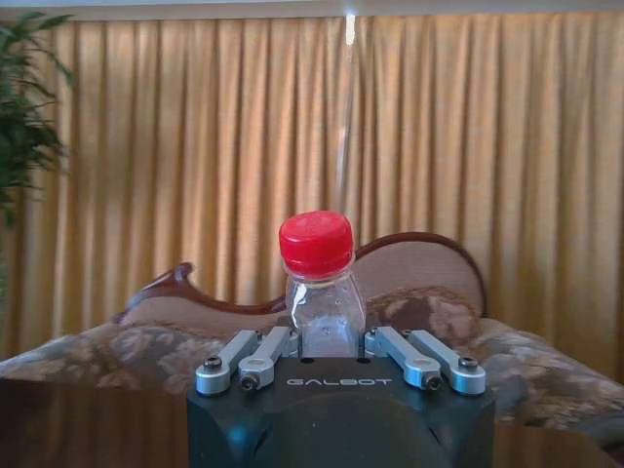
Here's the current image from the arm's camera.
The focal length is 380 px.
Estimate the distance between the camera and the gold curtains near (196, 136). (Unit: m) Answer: 2.34
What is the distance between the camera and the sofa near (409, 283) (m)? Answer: 1.60
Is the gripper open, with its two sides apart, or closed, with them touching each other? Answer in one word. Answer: Open
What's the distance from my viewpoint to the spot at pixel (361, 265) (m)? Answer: 1.68
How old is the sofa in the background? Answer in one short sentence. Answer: I can't tell the sofa's age from this photo.
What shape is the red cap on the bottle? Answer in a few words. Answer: A short, round cylinder
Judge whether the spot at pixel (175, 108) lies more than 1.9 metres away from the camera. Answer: yes
